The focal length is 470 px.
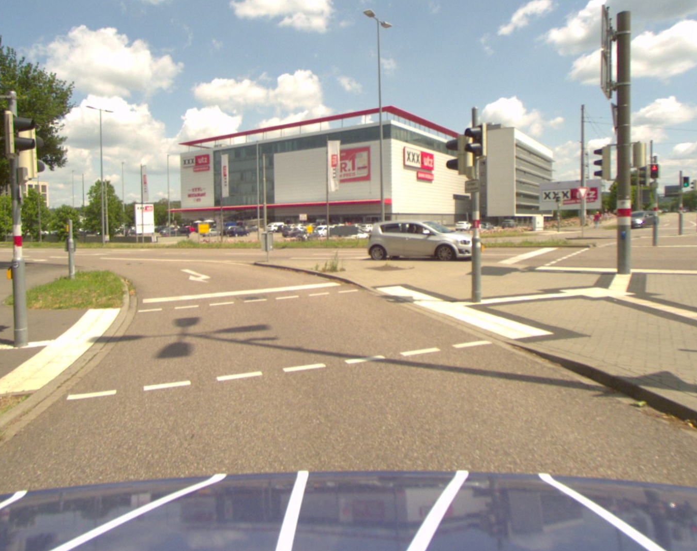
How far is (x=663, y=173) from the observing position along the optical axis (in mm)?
19361

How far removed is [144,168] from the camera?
2496 inches

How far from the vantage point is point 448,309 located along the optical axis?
927 cm

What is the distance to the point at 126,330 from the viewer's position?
8.03m

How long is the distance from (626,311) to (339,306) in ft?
16.5

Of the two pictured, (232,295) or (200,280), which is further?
(200,280)

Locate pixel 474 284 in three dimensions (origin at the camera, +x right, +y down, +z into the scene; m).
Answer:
(3.03, 0.19, 12.09)

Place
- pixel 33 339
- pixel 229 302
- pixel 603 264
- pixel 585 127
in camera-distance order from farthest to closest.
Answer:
pixel 585 127 > pixel 603 264 > pixel 229 302 > pixel 33 339

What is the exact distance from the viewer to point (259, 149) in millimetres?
61058

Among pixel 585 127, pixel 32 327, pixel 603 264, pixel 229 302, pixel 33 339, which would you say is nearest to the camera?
pixel 33 339

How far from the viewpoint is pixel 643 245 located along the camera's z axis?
76.1 feet

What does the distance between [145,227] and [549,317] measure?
6553cm

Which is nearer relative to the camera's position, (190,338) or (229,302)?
(190,338)

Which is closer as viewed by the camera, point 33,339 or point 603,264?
point 33,339

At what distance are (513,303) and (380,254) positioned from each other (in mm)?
8185

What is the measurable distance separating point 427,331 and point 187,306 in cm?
558

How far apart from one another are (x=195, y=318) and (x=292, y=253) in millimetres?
15840

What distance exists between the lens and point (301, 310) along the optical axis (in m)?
9.34

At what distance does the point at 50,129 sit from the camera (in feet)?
57.3

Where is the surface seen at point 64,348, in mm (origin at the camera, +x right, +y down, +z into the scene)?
(-4234, 1075, 6686)

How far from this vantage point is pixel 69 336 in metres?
7.44

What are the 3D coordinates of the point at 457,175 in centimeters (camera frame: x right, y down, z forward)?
(190, -182, 859)

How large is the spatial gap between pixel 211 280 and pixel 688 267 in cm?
1385
